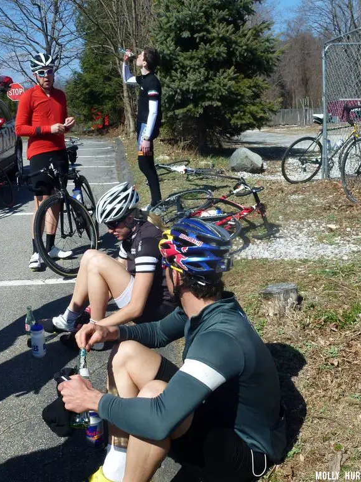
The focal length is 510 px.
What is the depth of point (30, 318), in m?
3.982
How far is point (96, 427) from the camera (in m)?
2.635
